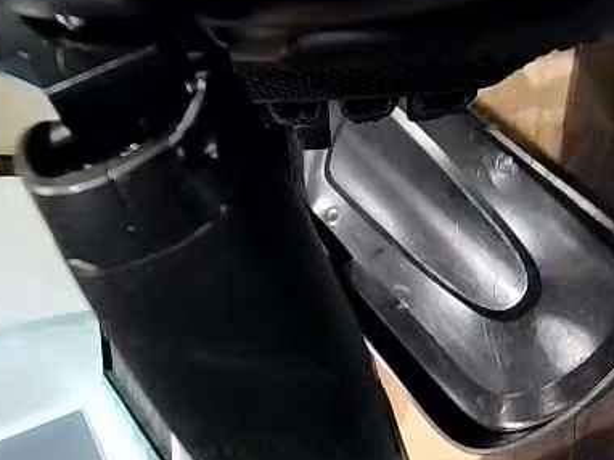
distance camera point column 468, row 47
About 5.8 cm from the camera.
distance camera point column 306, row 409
About 8.4 cm from the camera.
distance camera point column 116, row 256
About 6.6 cm from the camera.
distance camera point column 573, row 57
About 25.5 cm from the camera.
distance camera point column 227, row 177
About 6.6 cm from the camera.
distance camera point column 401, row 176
About 30.8 cm from the camera.
